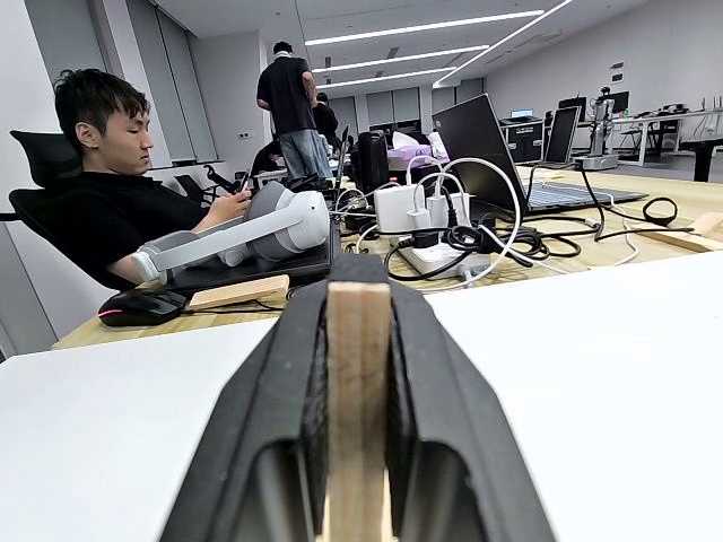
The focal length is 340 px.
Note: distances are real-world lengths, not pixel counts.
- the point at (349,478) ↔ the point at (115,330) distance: 44.2 cm.
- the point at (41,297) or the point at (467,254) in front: The point at (467,254).
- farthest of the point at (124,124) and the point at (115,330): The point at (124,124).
